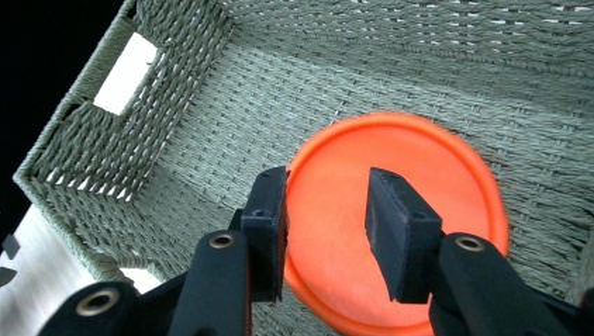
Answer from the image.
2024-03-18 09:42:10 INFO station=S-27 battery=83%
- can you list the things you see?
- there's a round orange disc, a woven grey-green basket and a pair of black gripper fingers.
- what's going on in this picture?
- a black two-fingered gripper is reaching over a round orange disc that's lying in a woven grey-green basket.
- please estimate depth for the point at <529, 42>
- Approx. 19.7 centimeters
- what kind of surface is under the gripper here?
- it's the woven floor of a grey-green basket.
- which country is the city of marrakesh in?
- marrakesh is in morocco.
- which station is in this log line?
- the station is S-27.
